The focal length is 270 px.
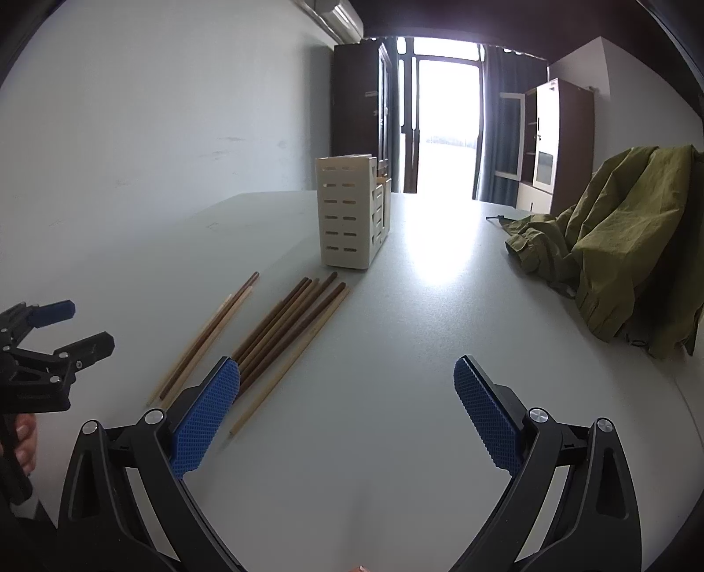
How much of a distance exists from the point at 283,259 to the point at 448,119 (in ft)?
10.479

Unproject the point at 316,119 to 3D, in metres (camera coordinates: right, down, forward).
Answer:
(-0.275, -1.319, 1.792)

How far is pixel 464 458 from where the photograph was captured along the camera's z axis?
0.154 metres

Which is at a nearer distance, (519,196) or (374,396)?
(374,396)

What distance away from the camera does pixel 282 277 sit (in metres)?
0.400

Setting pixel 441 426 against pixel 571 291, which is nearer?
pixel 441 426

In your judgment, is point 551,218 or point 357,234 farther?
point 551,218

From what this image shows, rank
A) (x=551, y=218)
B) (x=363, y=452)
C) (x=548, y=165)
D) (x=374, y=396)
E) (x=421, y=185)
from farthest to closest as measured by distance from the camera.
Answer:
(x=421, y=185) > (x=548, y=165) > (x=551, y=218) > (x=374, y=396) > (x=363, y=452)

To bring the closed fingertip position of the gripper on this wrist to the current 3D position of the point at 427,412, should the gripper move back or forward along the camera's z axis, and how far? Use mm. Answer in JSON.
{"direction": "forward", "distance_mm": 65}

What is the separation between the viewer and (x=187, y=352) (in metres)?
0.255

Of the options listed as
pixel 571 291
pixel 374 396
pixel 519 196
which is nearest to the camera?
pixel 374 396

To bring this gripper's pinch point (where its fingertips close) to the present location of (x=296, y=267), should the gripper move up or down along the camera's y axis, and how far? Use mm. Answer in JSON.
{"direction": "up", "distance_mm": 72}

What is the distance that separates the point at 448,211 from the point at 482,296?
0.485 m

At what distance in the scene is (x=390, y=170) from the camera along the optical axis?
9.441ft

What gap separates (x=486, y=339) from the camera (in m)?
0.268

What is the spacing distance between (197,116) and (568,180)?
8.282ft

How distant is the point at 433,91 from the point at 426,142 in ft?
2.242

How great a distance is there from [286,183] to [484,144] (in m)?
2.330

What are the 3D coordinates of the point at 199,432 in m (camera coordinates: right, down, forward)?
(-0.050, 0.047, 0.070)

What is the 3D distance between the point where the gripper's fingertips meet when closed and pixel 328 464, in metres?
0.088

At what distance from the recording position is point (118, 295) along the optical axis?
0.350 meters

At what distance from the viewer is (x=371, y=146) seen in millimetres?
2102

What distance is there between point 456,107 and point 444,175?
911mm

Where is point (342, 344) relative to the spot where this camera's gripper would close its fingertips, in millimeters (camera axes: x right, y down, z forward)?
(-10, 19, 140)

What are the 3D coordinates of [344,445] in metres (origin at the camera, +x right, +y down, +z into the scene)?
(-0.006, 0.111, 0.171)

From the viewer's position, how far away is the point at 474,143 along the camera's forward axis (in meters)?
2.663

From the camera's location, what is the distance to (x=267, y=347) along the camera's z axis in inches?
10.31
